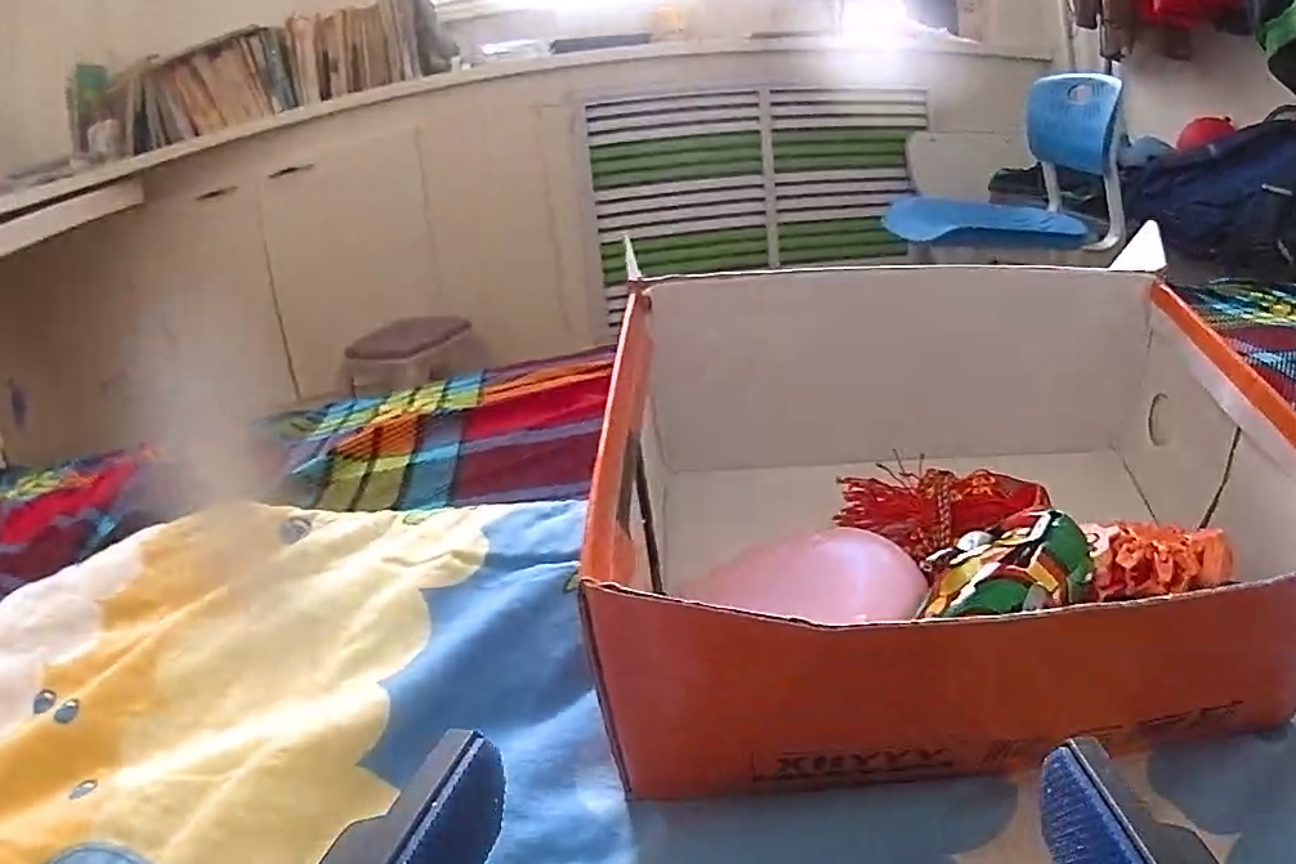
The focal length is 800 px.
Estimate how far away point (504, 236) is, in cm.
166.5
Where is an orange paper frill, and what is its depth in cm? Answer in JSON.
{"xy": [1161, 556], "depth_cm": 21.4}
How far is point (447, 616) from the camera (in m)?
0.28
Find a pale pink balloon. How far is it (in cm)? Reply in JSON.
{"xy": [813, 572], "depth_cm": 24.5}
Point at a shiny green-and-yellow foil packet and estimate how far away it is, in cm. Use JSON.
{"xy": [1013, 569], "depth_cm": 19.3}
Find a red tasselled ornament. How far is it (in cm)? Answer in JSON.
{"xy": [923, 498], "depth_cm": 29.6}
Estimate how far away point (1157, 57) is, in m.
1.34
